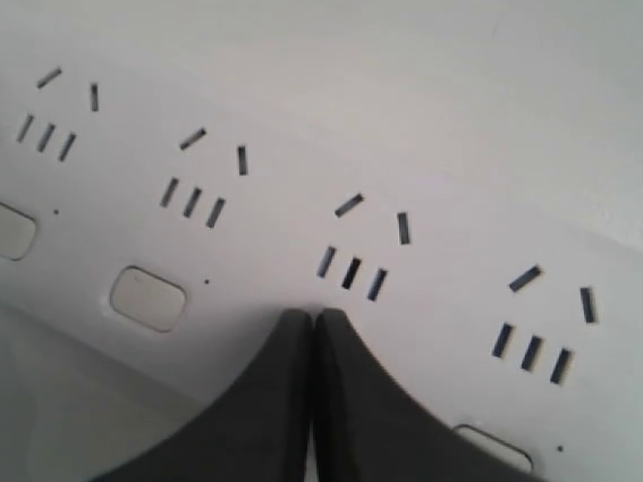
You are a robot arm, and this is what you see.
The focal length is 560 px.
Q: What is the direct line distance between the strip at column 327, row 262 and the surface at column 642, row 419? Answer in cm.
A: 7.3
Q: What is the direct line distance between the surface at column 611, row 445 and the surface at column 1, row 347? Answer in cm.
A: 13.9
Q: What is the direct line distance between the surface at column 428, row 247 and the surface at column 313, row 259? Answer in cm.
A: 2.6
Q: What is the direct line distance between the surface at column 386, row 127 and the surface at column 175, row 289? Answer in cm.
A: 6.2
Q: Give me the range from the camera to the strip at column 327, row 262. Answer in cm.
A: 12.7
Q: From where this photo was taken, how far away is the surface at column 175, row 289? Answer in cm.
A: 12.8
